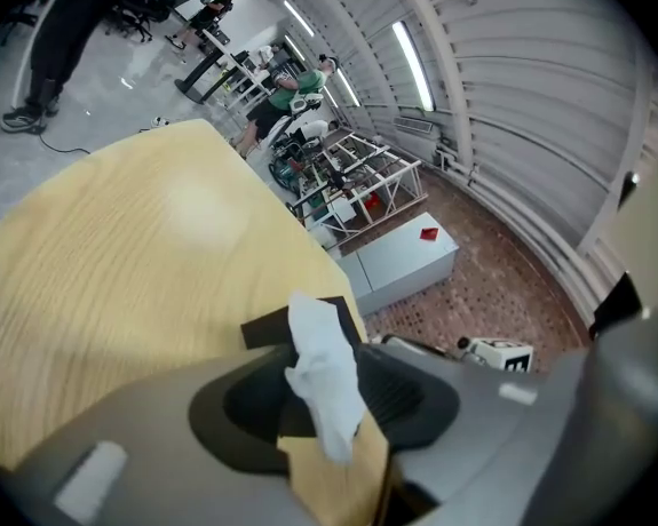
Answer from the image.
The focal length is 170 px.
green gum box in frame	No
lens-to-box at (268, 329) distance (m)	0.14
